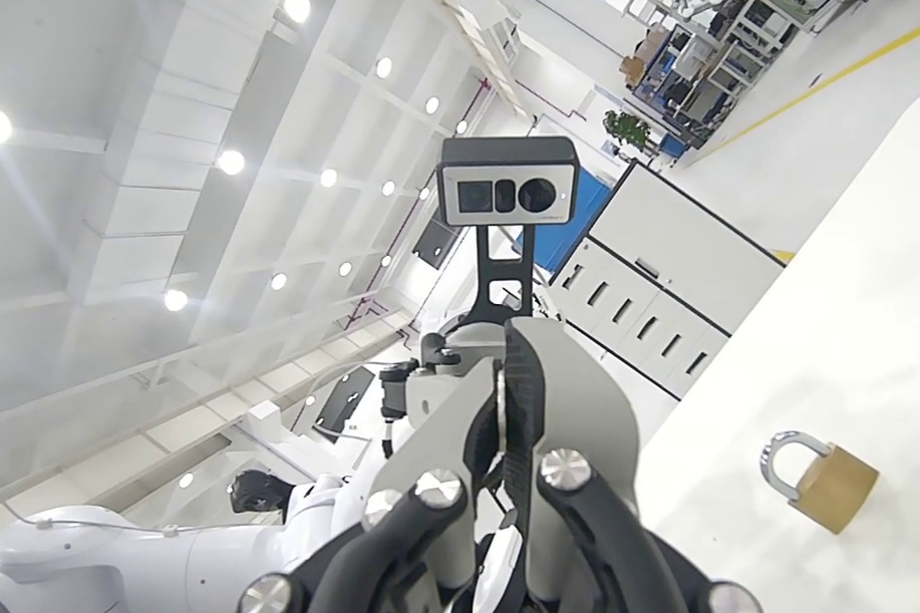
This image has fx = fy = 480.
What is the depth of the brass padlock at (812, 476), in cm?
27.0
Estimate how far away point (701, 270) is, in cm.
216.8
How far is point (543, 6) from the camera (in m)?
4.798
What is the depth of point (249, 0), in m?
3.062
